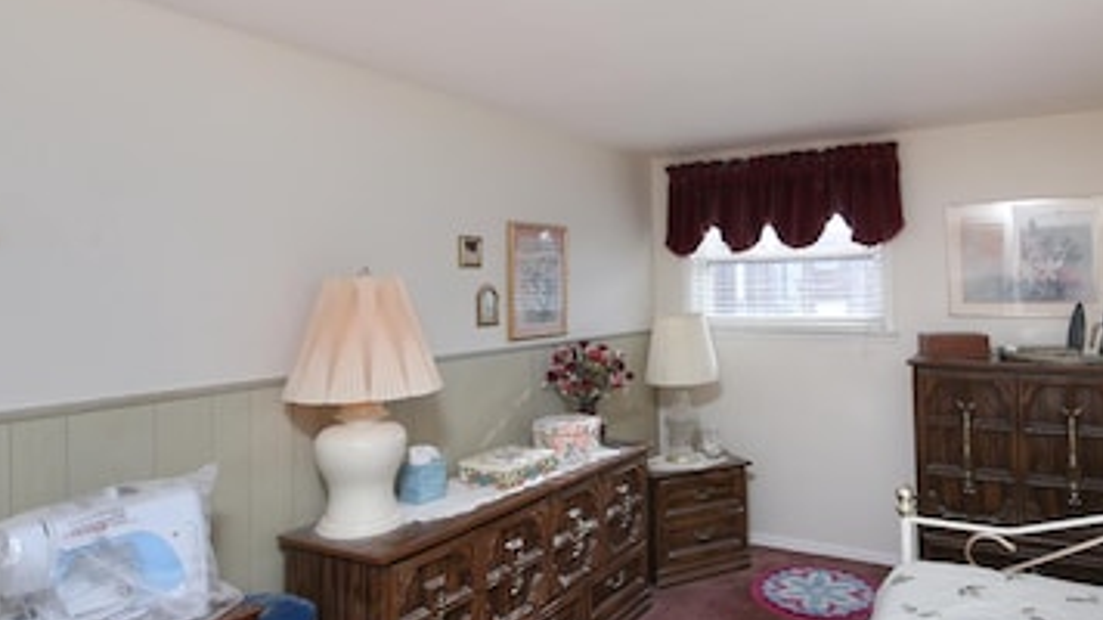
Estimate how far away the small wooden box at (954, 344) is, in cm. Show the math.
Opposite edges: (917, 346), (992, 346)
Actual size ~ 36.9 cm
Size in pixels = 992 - 917 = 75 px
Focal length ~ 730 px
Distance = focal length * actual size / size in pixels = 730 * 36.9 / 75 = 359.2 cm
